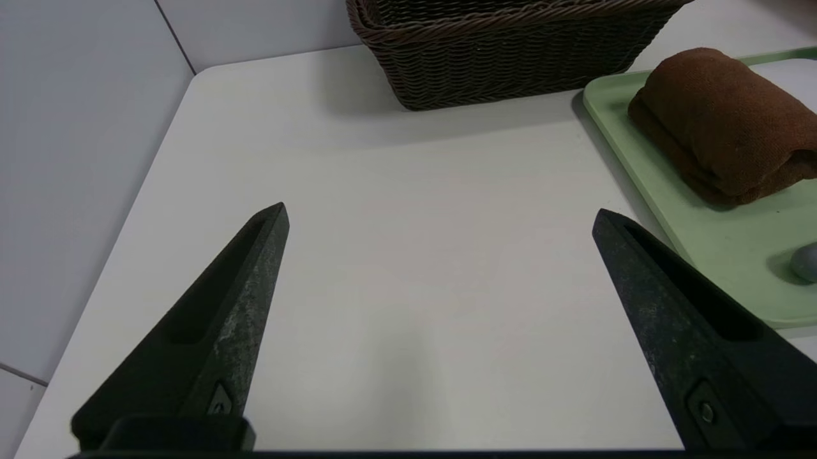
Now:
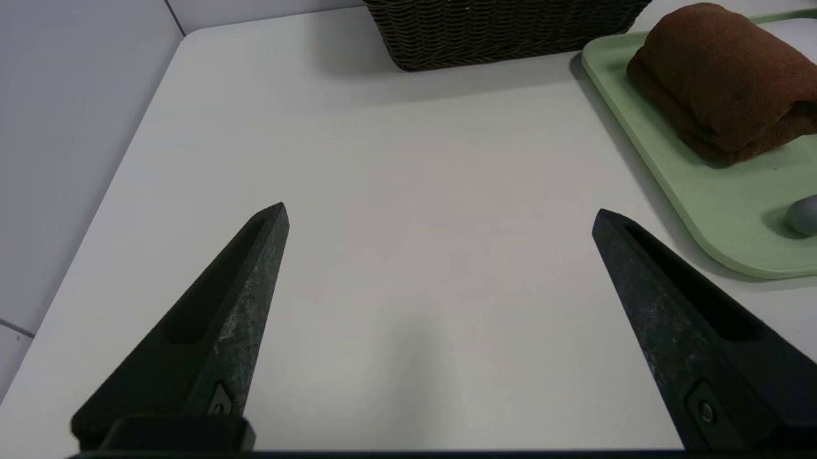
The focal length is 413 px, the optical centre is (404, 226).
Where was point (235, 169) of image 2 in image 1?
[244, 210]
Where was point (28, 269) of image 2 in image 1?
[42, 316]
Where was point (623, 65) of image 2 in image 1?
[624, 104]
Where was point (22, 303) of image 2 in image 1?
[36, 350]
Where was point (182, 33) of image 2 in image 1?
[193, 71]
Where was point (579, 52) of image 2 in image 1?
[581, 90]
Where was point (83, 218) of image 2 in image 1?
[96, 260]
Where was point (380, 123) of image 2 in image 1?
[386, 164]
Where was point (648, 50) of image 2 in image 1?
[648, 92]
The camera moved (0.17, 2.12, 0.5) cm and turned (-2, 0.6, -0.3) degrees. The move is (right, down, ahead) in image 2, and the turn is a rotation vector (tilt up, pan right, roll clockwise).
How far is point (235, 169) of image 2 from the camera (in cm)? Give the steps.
In image 1: (244, 210)
Lens distortion: small
Corrected for the turn = (244, 210) rotated by (2, -0.6, 0.3) degrees = (239, 195)
Disparity in y = 195 - 169 = 26 px
Pixels from centre = 195 - 226 = -31 px
Depth = (focal length * move down - pixels from centre * move ahead) / disparity = (413 * 2.12 - (-31) * 0.5) / 26 = (875.56 - (-15.5)) / 26 = 891.06 / 26 = 34.3 cm
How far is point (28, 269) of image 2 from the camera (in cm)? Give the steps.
In image 1: (42, 316)
Lens distortion: small
Corrected for the turn = (42, 316) rotated by (2, -0.6, 0.3) degrees = (36, 300)
Disparity in y = 300 - 269 = 31 px
Pixels from centre = 300 - 226 = 74 px
Depth = (focal length * move down - pixels from centre * move ahead) / disparity = (413 * 2.12 - 74 * 0.5) / 31 = (875.56 - 37) / 31 = 838.56 / 31 = 27.1 cm
